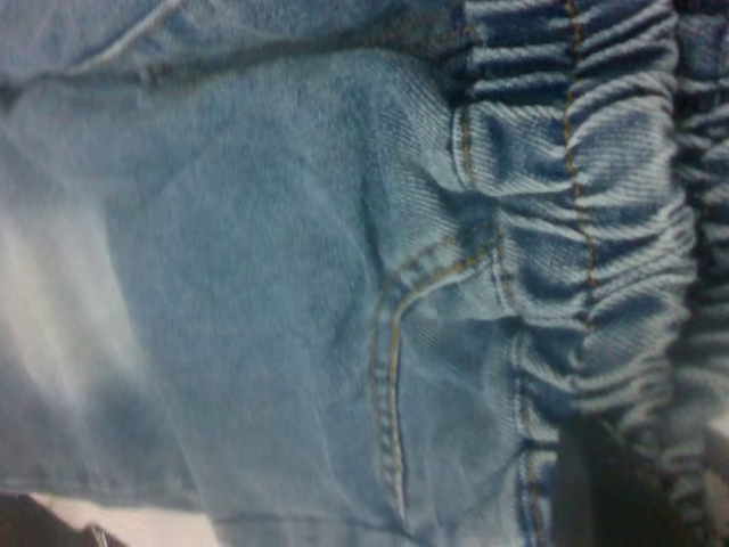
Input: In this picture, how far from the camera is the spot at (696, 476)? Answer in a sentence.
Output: It's roughly 113 mm from the lens.
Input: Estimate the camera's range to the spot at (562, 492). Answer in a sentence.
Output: That's 120 mm.
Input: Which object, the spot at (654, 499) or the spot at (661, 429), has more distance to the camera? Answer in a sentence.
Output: It's the spot at (661, 429).
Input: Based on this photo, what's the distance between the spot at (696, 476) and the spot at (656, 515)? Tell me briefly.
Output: 26 mm or so.
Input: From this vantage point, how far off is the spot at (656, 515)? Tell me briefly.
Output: 92 mm or so.
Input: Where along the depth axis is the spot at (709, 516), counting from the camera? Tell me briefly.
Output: 109 mm, roughly.
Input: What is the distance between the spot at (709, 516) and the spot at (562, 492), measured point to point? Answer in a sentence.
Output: It comes to 23 mm.
